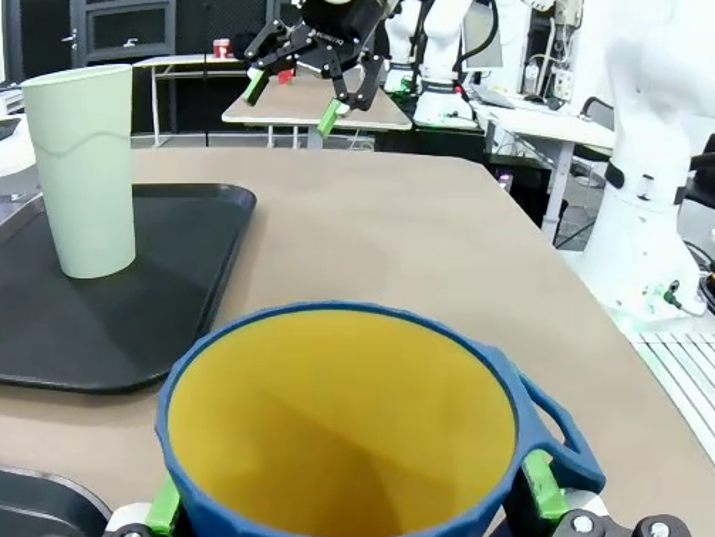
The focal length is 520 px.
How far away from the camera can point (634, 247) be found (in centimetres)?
61.6

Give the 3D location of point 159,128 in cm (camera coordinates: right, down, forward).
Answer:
(-167.5, -121.1, 407.4)

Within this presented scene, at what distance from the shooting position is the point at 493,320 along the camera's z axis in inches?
14.13

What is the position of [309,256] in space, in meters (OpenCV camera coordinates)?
(-0.041, -0.010, 0.432)

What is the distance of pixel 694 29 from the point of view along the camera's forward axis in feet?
1.520

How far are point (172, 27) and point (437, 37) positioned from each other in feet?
10.963

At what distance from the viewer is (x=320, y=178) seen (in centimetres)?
62.5

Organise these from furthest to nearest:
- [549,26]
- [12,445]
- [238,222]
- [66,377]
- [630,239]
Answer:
1. [549,26]
2. [630,239]
3. [238,222]
4. [66,377]
5. [12,445]

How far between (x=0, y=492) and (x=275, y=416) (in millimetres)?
159

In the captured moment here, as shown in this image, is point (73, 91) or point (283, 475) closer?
point (283, 475)

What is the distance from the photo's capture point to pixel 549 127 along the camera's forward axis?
175.9 centimetres

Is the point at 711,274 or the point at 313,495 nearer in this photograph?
the point at 313,495

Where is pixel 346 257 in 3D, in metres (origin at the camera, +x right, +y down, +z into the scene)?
(-0.010, -0.009, 0.433)

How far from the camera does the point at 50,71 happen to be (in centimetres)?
413.6

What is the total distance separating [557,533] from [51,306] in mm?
360

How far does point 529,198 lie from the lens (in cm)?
257.4

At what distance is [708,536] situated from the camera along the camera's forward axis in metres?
0.187

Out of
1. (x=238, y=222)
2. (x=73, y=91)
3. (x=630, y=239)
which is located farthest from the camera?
(x=630, y=239)

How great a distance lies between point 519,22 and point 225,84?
2.336 meters

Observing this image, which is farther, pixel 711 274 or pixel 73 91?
pixel 711 274

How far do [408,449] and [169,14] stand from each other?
15.633ft

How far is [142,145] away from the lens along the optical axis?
402.1 centimetres

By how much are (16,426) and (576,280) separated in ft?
1.429
